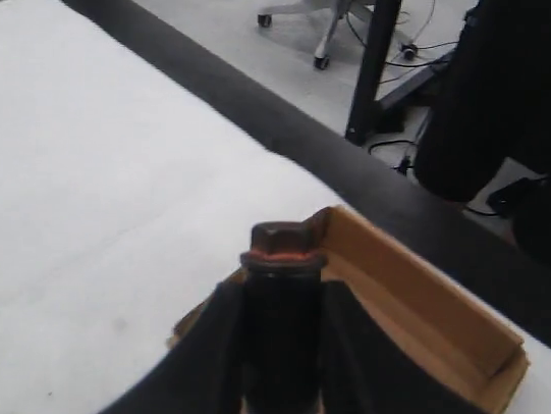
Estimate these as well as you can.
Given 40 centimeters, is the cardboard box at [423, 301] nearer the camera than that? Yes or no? Yes.
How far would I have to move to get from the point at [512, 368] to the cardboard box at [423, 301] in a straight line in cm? Roughly 6.1 centimeters in a straight line.
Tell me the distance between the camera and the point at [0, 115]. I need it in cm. It's roughly 46.0 centimeters from the lens.
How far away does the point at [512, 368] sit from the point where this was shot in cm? About 29.9 centimeters.
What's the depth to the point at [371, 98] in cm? Depth: 128.5 centimeters.
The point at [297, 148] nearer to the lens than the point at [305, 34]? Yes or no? Yes.
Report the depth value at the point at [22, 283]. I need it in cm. The depth is 35.1 centimeters.
